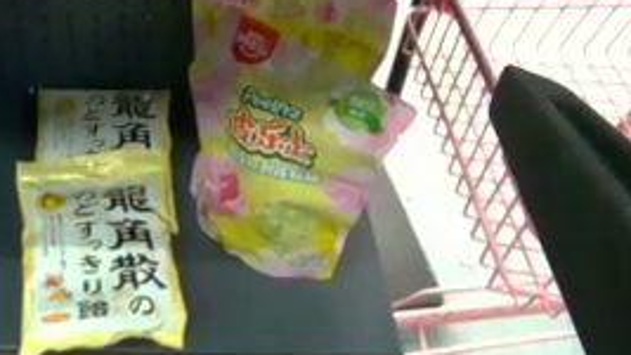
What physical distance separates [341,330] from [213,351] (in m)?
0.104

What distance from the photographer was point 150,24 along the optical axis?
2.272 ft

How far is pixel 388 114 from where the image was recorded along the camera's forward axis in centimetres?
55.8

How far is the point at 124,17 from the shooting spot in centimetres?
68.1

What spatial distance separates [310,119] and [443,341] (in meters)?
0.672

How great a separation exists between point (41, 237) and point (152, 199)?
0.326 feet

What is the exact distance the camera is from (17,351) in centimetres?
55.8

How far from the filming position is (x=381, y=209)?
1.277 meters

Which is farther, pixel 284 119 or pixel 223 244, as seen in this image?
pixel 223 244

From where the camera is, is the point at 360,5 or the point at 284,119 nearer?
the point at 284,119

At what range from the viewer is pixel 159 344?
58.7 centimetres

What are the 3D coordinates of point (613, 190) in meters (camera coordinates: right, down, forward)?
(0.035, 0.001, 0.106)

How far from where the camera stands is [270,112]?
574 mm

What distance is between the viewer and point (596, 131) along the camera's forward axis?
0.117 m

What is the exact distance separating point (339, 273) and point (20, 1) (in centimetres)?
36.5

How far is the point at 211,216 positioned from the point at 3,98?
248 mm

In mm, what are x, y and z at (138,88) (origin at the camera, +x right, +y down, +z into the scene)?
(-174, -85, 741)

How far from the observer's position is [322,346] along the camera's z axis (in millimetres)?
625

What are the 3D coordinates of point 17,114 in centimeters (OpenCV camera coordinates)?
(-28.5, -5.8, 70.5)

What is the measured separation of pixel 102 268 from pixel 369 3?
0.302 m
